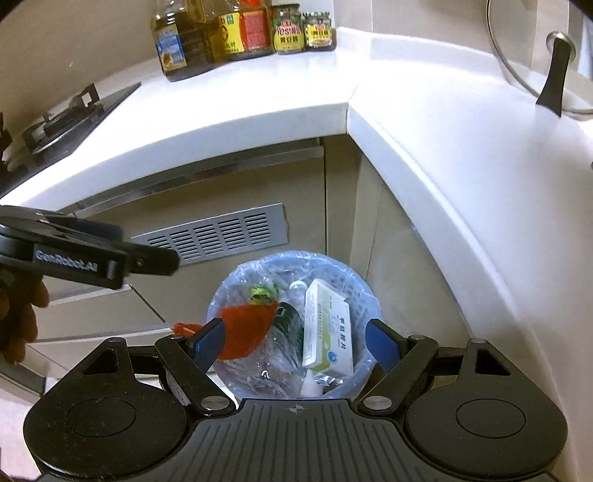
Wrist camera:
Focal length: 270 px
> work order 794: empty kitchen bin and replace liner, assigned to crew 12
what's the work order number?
work order 794
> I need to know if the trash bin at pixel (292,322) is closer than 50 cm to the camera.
yes
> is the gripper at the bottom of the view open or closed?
it's open
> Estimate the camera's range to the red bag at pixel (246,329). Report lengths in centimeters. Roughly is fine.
approximately 35 cm
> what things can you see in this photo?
a lined trash bin with rubbish, a counter, bottles, jars, a stove, a vent grille, a faucet handle and grippers
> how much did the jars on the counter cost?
i can't tell what the jars cost from a photo.
